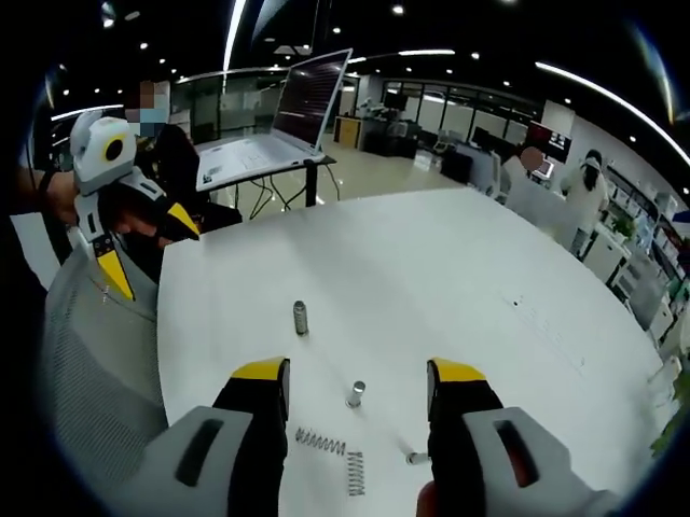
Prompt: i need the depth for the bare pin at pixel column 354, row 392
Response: 7.4 inches

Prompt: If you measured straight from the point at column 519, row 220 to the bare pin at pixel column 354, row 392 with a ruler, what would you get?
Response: 36.6 inches

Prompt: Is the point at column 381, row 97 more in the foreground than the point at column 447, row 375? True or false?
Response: false

